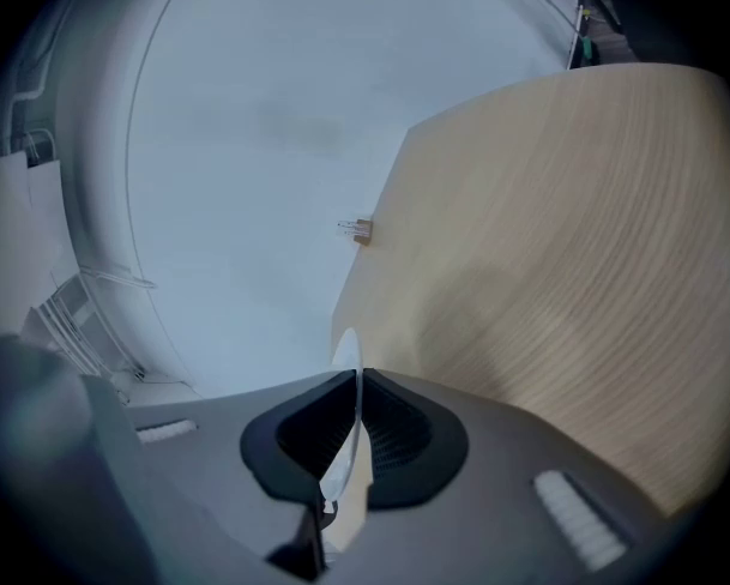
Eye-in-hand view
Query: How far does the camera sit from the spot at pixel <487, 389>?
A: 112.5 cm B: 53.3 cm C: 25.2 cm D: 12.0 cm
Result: D
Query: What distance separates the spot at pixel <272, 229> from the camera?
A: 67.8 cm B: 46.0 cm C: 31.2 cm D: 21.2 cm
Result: A
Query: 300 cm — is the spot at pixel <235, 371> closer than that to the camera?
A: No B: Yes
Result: B
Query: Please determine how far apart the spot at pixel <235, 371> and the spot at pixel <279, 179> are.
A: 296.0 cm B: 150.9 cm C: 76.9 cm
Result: B
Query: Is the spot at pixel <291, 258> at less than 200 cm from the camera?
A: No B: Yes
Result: B
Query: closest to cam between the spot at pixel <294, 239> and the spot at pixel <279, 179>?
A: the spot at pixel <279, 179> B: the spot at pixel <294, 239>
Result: A
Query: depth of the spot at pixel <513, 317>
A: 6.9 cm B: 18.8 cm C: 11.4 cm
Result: C
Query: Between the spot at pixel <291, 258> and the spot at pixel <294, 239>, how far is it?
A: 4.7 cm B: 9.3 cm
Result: B
